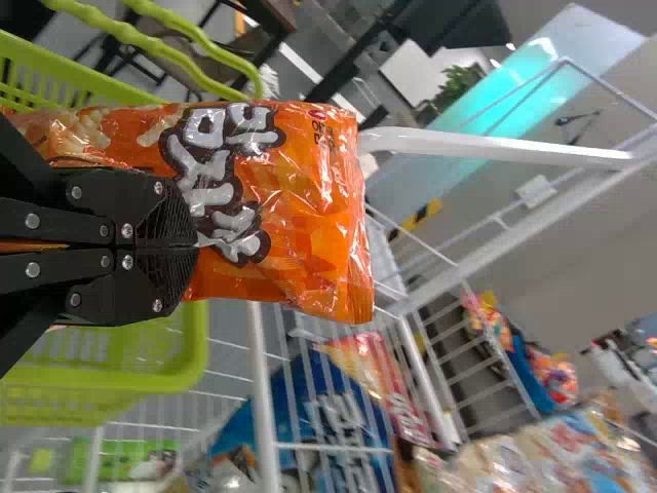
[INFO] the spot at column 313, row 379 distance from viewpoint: 1.4 ft
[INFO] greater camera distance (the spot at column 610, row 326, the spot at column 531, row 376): the spot at column 610, row 326
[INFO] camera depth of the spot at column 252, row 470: 1.3 ft
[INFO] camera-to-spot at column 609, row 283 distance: 5.3 ft
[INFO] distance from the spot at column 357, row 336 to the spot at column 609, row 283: 5.1 ft
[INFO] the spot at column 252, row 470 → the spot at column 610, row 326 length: 6.3 ft
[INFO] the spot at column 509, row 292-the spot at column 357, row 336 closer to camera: the spot at column 357, row 336
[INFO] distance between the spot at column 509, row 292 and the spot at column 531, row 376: 1.3 ft
